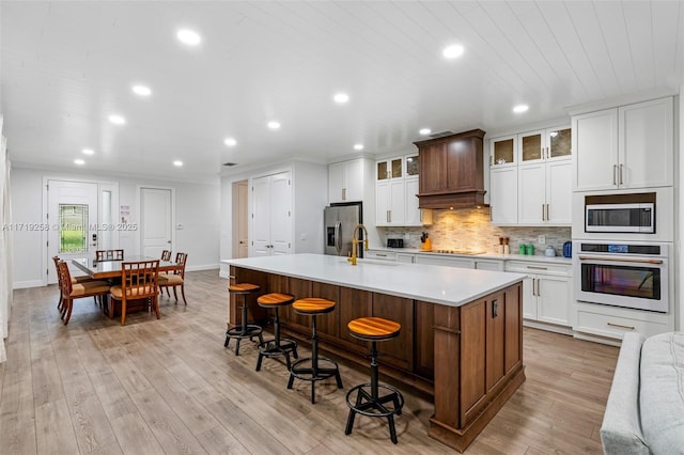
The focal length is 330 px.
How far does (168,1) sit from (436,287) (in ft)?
7.82

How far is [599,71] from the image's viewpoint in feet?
9.48

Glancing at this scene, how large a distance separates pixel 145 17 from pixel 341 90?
169 centimetres

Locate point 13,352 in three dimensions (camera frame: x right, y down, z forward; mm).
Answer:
(-3385, 1294, 3436)

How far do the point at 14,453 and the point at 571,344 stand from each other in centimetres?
470

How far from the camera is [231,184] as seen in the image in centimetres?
798

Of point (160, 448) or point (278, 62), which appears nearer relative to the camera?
point (160, 448)

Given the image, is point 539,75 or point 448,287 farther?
point 539,75

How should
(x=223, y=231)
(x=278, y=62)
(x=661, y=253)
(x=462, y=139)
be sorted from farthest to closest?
(x=223, y=231) → (x=462, y=139) → (x=661, y=253) → (x=278, y=62)

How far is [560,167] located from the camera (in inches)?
162

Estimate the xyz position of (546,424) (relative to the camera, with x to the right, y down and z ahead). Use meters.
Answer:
(1.34, 1.29, 2.18)

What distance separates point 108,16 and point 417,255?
14.5ft

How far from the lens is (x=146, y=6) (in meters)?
1.99

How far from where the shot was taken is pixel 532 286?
414 centimetres

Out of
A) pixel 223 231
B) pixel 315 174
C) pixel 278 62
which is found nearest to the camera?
pixel 278 62

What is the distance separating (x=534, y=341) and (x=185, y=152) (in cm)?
604

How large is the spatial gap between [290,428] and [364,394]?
52 centimetres

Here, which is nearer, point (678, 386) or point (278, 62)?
point (678, 386)

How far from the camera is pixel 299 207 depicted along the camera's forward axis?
623 cm

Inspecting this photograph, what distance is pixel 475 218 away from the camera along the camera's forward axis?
518 centimetres

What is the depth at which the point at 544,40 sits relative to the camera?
7.88 ft

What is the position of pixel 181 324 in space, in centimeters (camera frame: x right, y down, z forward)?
(-213, 128, 443)

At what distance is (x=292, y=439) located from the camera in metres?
2.02
